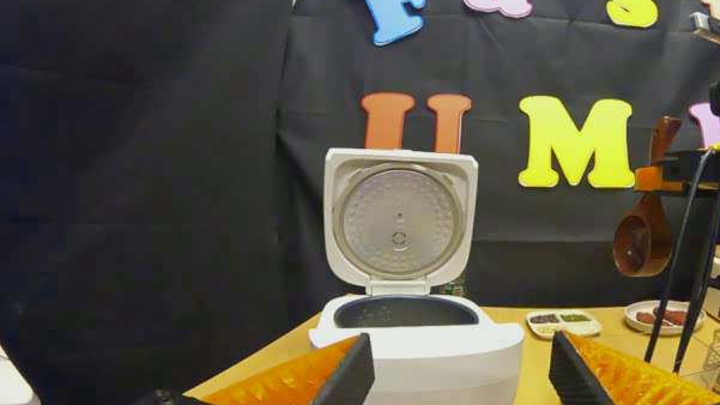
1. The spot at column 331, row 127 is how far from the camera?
116.0 centimetres
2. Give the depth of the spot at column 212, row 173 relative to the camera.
98.8 centimetres
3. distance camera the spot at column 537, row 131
100.9 centimetres
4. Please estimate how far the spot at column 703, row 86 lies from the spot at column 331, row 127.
122.2 centimetres
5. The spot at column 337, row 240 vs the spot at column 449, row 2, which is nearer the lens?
The spot at column 337, row 240
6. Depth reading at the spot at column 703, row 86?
78.6 centimetres
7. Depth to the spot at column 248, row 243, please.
109.5 centimetres
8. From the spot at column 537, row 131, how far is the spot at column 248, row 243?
93.0 centimetres
